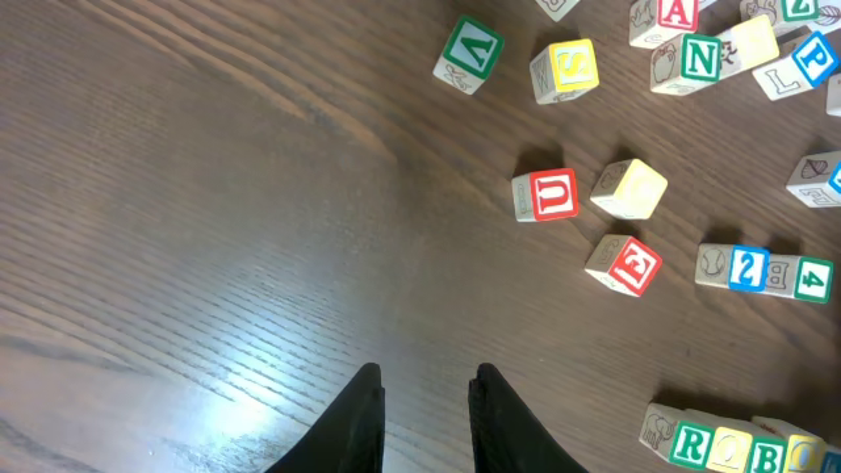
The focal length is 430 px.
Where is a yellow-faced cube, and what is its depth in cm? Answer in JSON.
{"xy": [632, 184], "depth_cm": 27.2}
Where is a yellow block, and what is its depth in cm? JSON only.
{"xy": [573, 53], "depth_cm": 26.4}
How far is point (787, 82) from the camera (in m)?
0.30
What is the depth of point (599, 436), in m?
0.31
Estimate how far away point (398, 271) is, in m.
0.28
